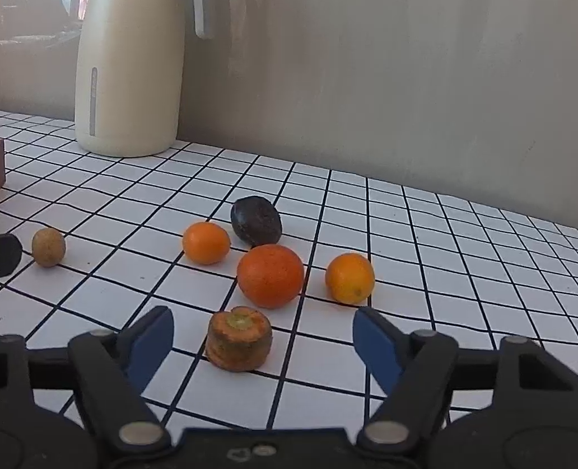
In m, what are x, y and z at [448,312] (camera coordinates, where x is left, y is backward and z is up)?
(-0.120, -0.296, -0.059)

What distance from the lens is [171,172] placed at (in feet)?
1.448

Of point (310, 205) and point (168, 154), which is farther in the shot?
point (168, 154)

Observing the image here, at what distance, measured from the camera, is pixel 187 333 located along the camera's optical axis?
234 mm

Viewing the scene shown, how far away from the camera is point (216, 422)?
18.3 cm

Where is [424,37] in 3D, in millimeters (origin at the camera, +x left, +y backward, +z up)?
(-174, -467, 244)

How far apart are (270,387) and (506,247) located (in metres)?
0.327

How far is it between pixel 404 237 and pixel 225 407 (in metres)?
0.261

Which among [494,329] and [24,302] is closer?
[24,302]

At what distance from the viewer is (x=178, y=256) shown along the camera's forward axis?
0.993ft

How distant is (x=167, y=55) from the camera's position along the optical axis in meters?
0.428

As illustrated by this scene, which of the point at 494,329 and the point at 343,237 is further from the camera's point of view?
the point at 343,237

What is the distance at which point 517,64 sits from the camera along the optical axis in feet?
1.497

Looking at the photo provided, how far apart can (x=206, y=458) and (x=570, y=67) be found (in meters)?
0.608

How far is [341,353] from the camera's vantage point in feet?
0.794

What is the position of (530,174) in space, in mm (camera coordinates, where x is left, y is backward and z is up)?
(-337, -512, 80)

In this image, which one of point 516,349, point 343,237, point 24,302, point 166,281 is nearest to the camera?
point 516,349

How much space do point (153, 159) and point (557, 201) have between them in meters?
0.554

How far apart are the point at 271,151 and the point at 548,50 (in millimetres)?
411

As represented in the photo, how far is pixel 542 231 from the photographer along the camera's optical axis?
474 millimetres

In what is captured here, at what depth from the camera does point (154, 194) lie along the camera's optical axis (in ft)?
1.276

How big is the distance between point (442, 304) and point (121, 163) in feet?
1.185

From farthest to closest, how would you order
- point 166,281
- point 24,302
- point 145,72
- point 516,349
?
point 145,72, point 166,281, point 24,302, point 516,349
